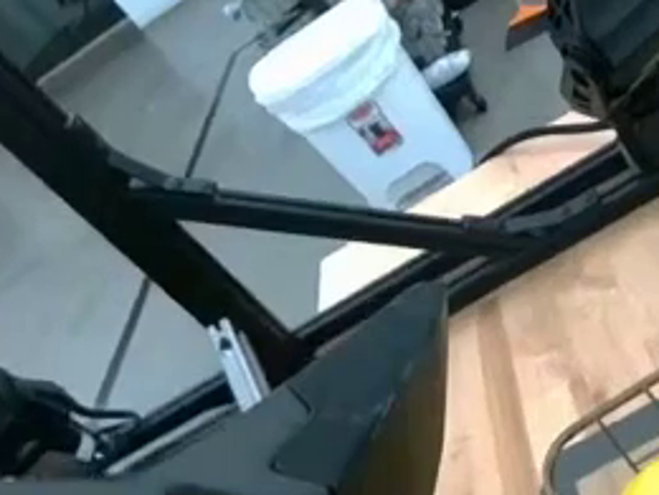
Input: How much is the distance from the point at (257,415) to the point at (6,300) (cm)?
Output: 439.9
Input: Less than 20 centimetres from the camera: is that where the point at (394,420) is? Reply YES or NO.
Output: YES
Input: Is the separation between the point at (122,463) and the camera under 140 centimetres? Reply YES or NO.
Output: YES
